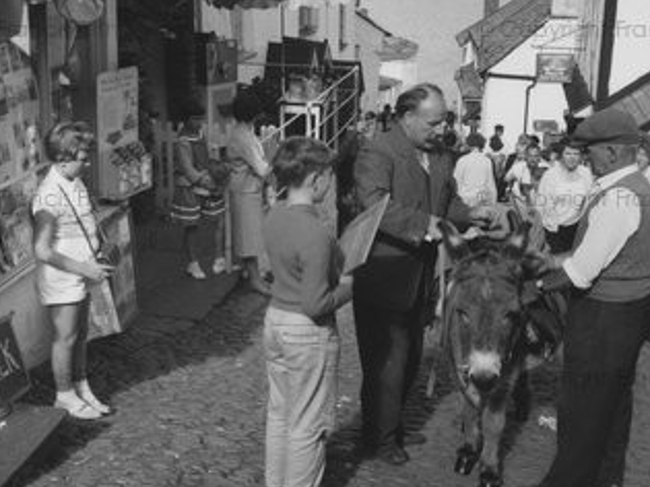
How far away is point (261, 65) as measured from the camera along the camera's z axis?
1890 cm

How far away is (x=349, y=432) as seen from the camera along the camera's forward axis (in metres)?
6.94

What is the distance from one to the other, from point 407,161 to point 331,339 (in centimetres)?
136

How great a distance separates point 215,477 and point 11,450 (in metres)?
1.26

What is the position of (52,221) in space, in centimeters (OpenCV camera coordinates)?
(-183, -15, 638)

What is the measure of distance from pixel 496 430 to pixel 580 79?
15.6m

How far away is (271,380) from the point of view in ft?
18.0

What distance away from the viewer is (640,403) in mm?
8111

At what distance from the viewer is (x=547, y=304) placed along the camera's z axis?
6689 millimetres

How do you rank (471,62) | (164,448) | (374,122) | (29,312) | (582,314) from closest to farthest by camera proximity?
(582,314) → (164,448) → (29,312) → (374,122) → (471,62)

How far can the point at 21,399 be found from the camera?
276 inches

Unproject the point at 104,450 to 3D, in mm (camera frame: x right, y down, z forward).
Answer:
(-1468, 1376, 6380)

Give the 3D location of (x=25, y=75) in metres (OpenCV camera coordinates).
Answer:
(-2.46, -1.38, 7.72)

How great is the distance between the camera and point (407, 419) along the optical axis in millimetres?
7285

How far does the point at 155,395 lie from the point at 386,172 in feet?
9.23

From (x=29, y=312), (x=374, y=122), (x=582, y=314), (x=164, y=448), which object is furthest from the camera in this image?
(x=374, y=122)

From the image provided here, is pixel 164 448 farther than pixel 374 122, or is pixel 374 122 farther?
pixel 374 122

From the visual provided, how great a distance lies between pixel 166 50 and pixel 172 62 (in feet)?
0.73

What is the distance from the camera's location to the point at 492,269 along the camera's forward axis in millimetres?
5949

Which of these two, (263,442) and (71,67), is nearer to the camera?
(263,442)

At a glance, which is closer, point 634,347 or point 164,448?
point 634,347

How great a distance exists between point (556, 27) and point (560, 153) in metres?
18.1

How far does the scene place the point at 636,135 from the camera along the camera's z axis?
528 centimetres
